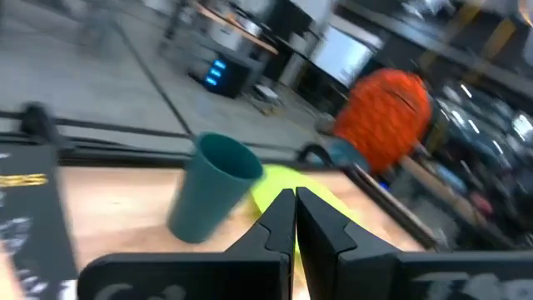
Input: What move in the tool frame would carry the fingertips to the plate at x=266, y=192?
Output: 15 millimeters left, 160 millimeters down, 304 millimeters forward.
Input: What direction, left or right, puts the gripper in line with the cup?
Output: Left.
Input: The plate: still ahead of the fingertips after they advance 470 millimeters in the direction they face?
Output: Nope.
